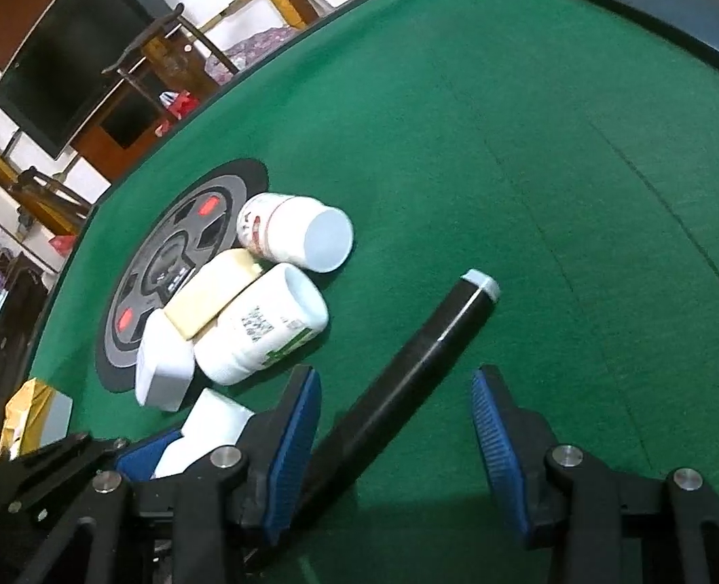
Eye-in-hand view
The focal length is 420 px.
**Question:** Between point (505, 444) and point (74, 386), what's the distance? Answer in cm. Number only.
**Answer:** 40.3

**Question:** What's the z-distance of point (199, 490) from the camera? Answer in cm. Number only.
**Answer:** 7.1

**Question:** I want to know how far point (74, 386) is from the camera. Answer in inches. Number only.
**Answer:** 13.1

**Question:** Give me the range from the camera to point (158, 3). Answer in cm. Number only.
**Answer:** 149.5

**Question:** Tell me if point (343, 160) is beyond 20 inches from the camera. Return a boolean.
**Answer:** False

